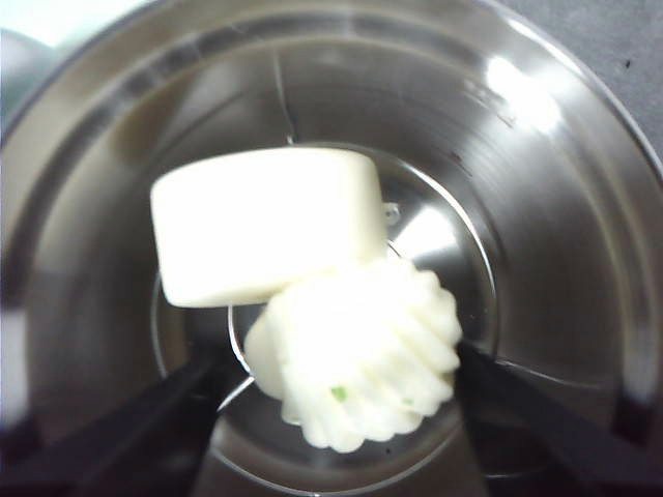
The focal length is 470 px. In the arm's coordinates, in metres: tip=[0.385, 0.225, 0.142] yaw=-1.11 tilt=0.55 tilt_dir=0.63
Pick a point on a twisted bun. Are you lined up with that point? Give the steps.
Twisted bun: pixel (356, 352)
Going straight down, the gripper lands at: (343, 359)
Offset right in the picture ~ 0.005 m
Offset up in the picture ~ 0.003 m
Picture right, in the arm's axes = (cos(yaw), sin(yaw)) = (cos(-1.11), sin(-1.11)) = (0.445, -0.896)
Picture up, in the arm's axes = (-sin(yaw), cos(yaw)) = (0.896, 0.445)
Move = offset right * picture right + offset up * picture up = 0.005 * (0.445, -0.896) + 0.003 * (0.896, 0.445) = (0.005, -0.003) m
Goal = tip + move = (0.385, 0.225) + (0.005, -0.003) = (0.390, 0.222) m
Distance to move = sqrt(0.005**2 + (-0.003)**2) = 0.006 m
Lined up (within 0.02 m)? 0.006 < 0.02, so yes
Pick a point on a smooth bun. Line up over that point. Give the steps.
Smooth bun: pixel (263, 223)
Going straight down, the gripper lands at: (343, 359)
Offset right in the picture ~ -0.016 m
Offset up in the picture ~ 0.031 m
Picture right, in the arm's axes = (cos(yaw), sin(yaw)) = (cos(-1.11), sin(-1.11)) = (0.445, -0.896)
Picture up, in the arm's axes = (-sin(yaw), cos(yaw)) = (0.896, 0.445)
Move = offset right * picture right + offset up * picture up = -0.016 * (0.445, -0.896) + 0.031 * (0.896, 0.445) = (0.021, 0.028) m
Goal = tip + move = (0.385, 0.225) + (0.021, 0.028) = (0.406, 0.253) m
Distance to move = sqrt(0.021**2 + 0.028**2) = 0.035 m
Lined up before the move (within 0.02 m)? 0.035 >= 0.02, so no
